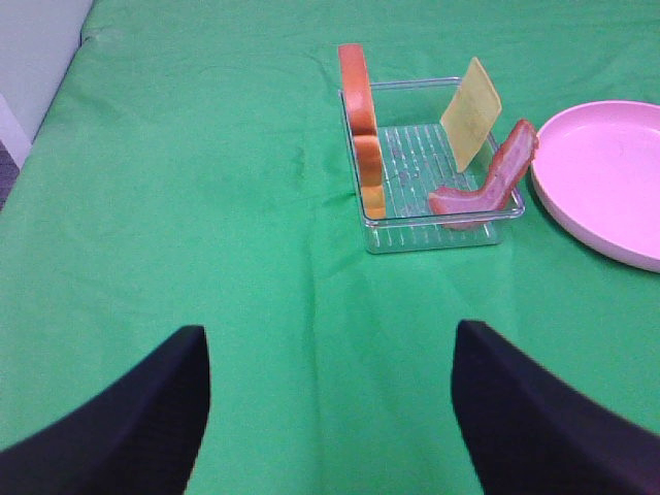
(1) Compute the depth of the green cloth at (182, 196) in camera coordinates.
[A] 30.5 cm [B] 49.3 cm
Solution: B
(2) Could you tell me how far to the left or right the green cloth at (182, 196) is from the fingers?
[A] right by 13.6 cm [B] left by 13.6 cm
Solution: B
